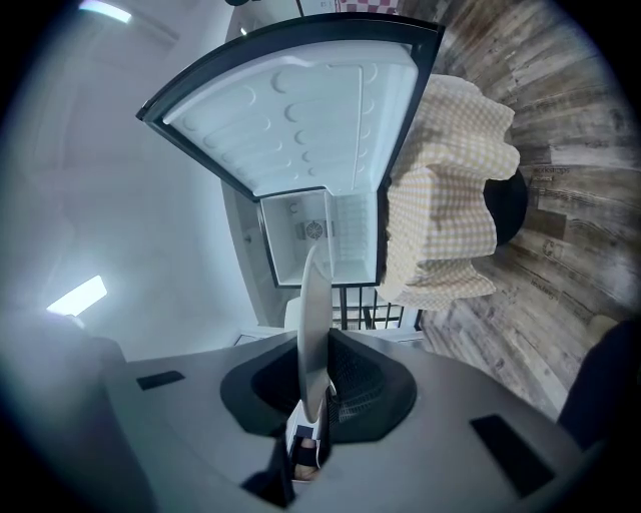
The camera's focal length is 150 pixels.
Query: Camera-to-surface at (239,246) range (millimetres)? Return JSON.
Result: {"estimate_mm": 1715}
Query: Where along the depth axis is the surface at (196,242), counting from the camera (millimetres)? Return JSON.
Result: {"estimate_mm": 1733}
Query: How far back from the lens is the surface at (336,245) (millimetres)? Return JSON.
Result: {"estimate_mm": 775}
